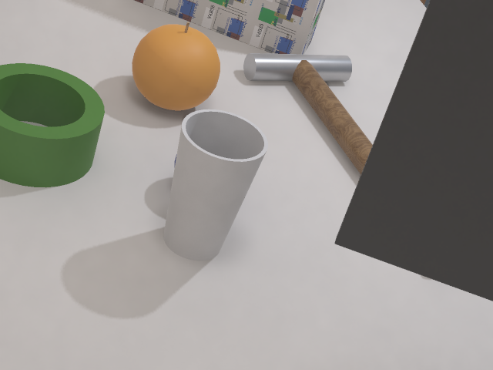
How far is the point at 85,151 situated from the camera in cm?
97.8

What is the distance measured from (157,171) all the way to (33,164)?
119 millimetres

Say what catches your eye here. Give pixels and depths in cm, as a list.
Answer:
- cup (210, 180): 89.6 cm

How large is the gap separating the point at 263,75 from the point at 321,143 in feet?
0.329

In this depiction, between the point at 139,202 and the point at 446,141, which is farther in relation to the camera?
the point at 139,202

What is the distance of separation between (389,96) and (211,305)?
419 mm

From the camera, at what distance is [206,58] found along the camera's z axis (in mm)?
1079

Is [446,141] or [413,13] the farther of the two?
[413,13]

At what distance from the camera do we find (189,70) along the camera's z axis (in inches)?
42.12

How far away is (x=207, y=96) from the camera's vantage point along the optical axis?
1102mm

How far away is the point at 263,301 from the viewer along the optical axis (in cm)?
93.2

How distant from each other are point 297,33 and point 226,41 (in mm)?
75

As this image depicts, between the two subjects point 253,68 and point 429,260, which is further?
point 253,68

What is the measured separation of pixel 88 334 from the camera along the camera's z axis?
0.852 metres

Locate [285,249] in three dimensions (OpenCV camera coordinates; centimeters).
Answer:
(3.2, 5.2, 99.2)

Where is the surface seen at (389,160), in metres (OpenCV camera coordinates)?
(0.089, -0.015, 0.755)

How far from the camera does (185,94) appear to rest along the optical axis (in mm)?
1078

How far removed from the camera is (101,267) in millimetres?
914
